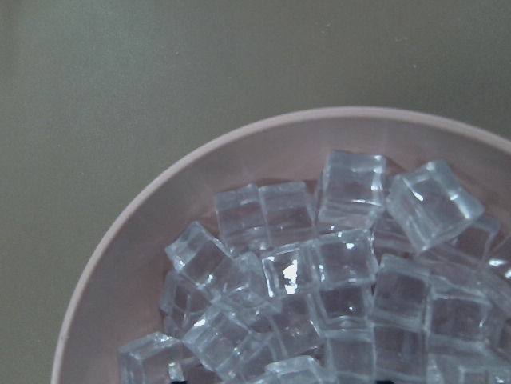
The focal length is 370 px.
How wide must the gripper open to fit around the ice at pixel (432, 207)?
1: 4.1 cm 2: 2.4 cm
2
